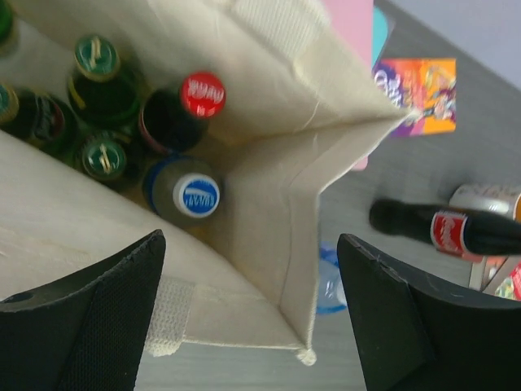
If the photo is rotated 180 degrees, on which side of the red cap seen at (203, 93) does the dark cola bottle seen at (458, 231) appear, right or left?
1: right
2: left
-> 2
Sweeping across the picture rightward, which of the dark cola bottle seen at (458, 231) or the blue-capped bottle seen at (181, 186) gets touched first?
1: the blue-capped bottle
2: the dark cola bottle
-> 1
